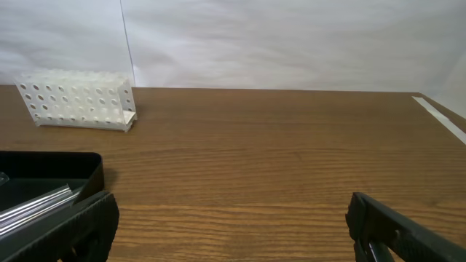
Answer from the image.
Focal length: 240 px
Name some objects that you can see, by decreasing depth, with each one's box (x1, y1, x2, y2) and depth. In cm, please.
white perforated rack: [15, 69, 137, 132], 42.0 cm
black plastic tray: [0, 151, 104, 261], 33.4 cm
silver metal rod: [0, 185, 72, 229], 31.3 cm
silver metal rod: [0, 194, 72, 231], 29.0 cm
silver metal rod: [0, 193, 78, 237], 27.7 cm

